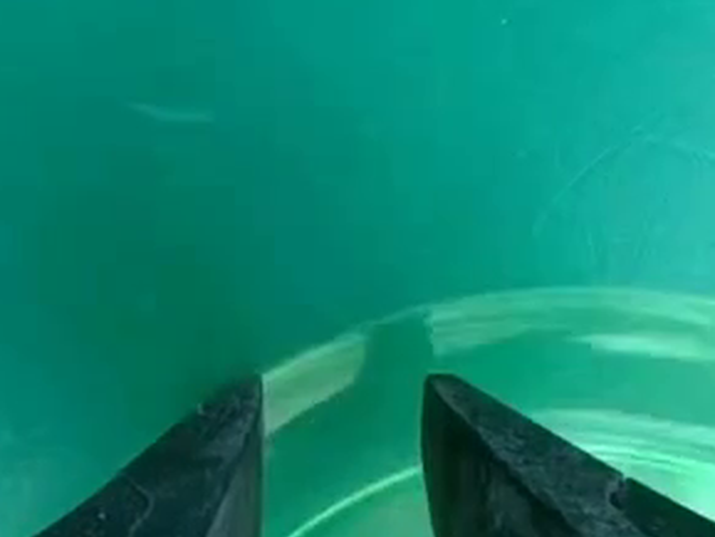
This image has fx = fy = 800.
How much farther pixel 599,75 is than pixel 661,535 from the camera: 1.9 in.
Comparing pixel 342,238 with pixel 689,513, the nearer to the camera is pixel 689,513.
The depth at pixel 142,75 is 3.7 in.
The estimated distance from pixel 342,238 to pixel 283,362 is 0.7 in.
The depth at pixel 283,362 is 4.3 in.
The distance between the lens and pixel 646,70 is 4.6 in.
